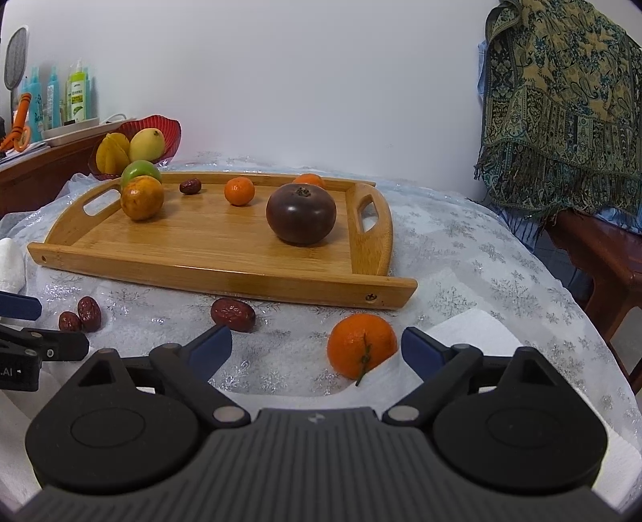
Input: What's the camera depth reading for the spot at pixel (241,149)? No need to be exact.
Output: About 715 mm
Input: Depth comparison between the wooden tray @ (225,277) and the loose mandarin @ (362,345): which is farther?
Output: The wooden tray
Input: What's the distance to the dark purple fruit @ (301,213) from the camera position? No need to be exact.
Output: About 256 mm
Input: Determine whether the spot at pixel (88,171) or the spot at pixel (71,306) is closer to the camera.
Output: The spot at pixel (71,306)
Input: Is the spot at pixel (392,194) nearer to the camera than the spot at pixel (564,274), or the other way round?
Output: The spot at pixel (392,194)
